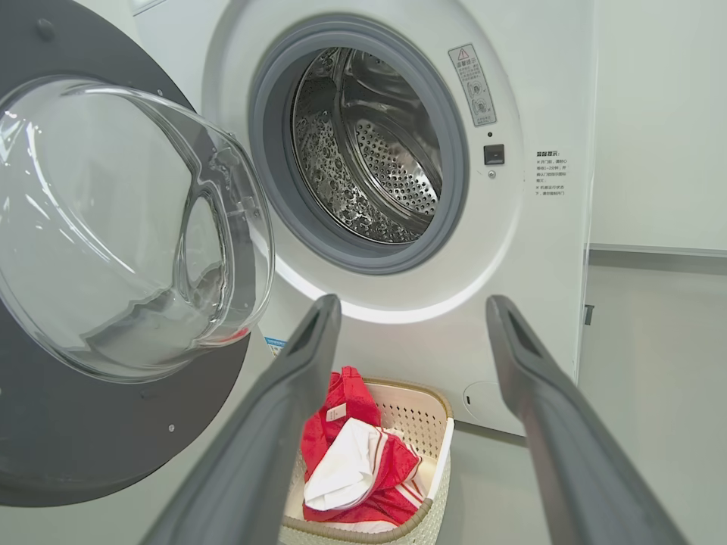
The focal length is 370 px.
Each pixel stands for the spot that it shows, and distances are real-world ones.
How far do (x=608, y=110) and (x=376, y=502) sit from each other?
97.7 centimetres

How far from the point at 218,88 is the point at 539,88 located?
455 millimetres

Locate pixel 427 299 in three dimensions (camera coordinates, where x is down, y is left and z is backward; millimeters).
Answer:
(41, -97, -563)

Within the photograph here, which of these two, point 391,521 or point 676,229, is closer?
point 391,521

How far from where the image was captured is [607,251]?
3.736ft

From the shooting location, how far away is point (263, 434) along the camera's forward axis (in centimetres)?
7.2

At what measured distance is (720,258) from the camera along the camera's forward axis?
937mm

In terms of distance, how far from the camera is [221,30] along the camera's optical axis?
0.53 metres

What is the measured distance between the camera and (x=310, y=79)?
22.44 inches

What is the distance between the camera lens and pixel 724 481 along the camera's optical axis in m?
0.45

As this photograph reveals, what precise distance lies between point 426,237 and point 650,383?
0.55 m

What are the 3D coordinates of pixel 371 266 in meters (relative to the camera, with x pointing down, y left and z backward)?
(-0.010, -0.011, -0.585)

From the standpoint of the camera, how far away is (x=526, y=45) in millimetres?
341

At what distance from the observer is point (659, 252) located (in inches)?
37.61

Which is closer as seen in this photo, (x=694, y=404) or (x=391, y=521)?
(x=391, y=521)

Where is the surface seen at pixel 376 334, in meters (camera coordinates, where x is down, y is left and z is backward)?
(0.106, -0.021, -0.627)

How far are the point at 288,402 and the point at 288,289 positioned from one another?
61.3 centimetres

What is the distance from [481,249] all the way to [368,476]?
34.4 centimetres

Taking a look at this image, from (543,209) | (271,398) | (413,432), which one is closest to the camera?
(271,398)

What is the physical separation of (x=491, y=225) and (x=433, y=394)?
0.903 ft

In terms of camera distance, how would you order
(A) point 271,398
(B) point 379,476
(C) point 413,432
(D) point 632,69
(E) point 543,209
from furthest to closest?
(D) point 632,69 → (C) point 413,432 → (B) point 379,476 → (E) point 543,209 → (A) point 271,398

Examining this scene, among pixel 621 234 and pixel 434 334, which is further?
pixel 621 234

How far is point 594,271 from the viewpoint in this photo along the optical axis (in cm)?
105.3
